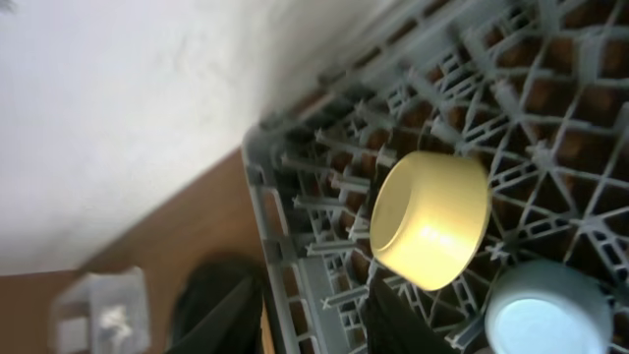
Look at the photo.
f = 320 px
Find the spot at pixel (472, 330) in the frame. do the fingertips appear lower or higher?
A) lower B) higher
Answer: B) higher
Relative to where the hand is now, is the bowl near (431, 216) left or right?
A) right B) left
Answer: A) right
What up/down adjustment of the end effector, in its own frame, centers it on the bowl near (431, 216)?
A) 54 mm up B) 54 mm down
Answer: B) 54 mm down
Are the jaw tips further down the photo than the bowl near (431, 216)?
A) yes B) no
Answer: A) yes
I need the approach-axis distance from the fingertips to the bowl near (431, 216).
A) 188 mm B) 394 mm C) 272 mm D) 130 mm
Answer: D) 130 mm
